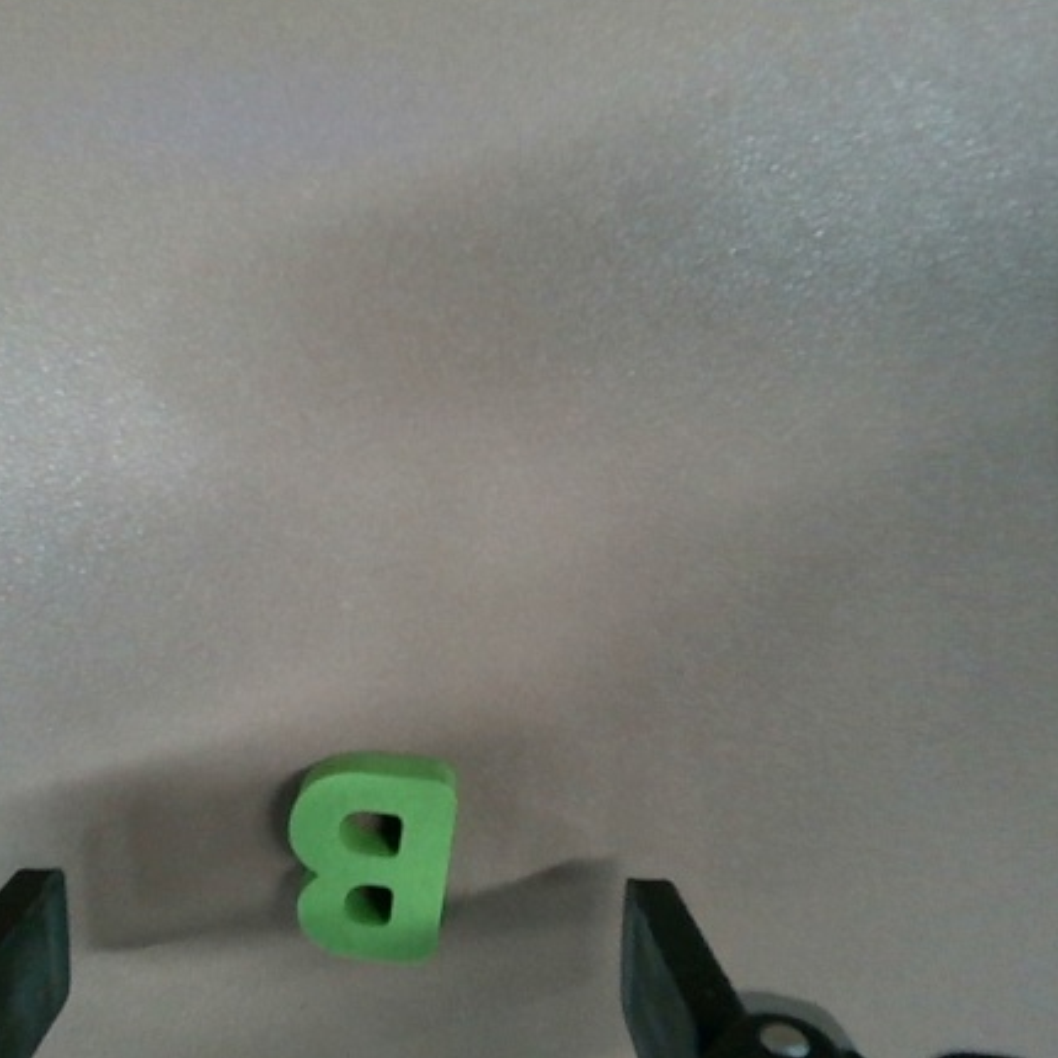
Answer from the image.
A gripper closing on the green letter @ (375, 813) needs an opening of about 2.4 centimeters.
